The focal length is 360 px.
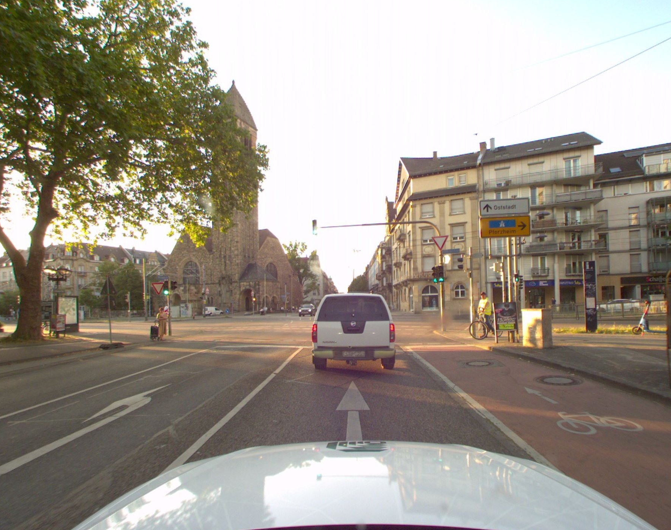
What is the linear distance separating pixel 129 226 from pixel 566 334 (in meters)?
26.6

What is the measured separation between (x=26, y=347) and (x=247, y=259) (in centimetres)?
6384

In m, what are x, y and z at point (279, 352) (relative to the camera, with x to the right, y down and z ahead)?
(-1.69, 2.64, 10.92)

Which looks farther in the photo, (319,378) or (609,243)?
(609,243)

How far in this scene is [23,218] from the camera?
24.6m

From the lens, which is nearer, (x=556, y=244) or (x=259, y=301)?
(x=556, y=244)

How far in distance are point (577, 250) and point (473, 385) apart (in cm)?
4352

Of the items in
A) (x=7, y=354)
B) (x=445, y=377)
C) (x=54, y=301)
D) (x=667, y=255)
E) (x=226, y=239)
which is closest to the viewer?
(x=445, y=377)

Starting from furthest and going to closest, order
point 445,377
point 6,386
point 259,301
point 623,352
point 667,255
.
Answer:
1. point 259,301
2. point 667,255
3. point 6,386
4. point 623,352
5. point 445,377

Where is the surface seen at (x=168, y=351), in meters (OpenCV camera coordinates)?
(-6.10, 3.17, 13.43)

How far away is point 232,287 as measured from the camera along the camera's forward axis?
7703 centimetres

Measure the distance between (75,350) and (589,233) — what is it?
5051cm

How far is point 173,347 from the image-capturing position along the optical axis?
48.2 feet

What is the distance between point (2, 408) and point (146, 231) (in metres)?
20.0

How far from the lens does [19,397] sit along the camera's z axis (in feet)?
22.6

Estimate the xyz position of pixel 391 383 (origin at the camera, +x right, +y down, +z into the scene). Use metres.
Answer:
(1.07, 2.24, 6.70)

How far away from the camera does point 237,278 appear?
252ft

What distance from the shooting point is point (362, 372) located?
25.5ft

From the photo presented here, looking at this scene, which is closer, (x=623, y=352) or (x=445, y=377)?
(x=445, y=377)

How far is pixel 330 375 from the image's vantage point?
7.42 metres

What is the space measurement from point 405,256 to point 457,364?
146 feet

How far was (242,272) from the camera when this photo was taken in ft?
256

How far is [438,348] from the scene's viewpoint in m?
11.1
